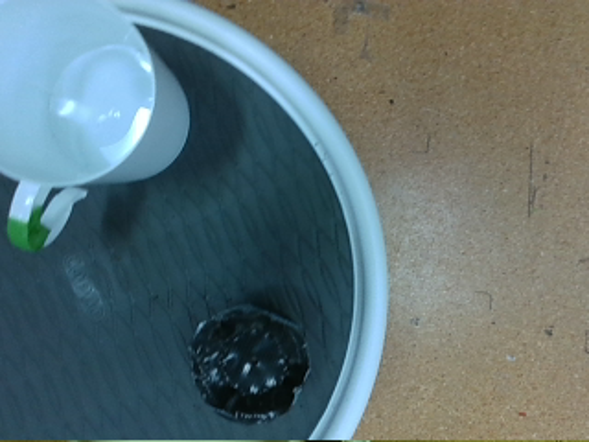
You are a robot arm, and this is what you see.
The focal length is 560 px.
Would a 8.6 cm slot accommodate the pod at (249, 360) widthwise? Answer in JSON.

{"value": true}

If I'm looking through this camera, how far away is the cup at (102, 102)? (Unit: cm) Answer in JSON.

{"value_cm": 27.6}

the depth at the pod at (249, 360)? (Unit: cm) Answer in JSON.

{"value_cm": 24.8}

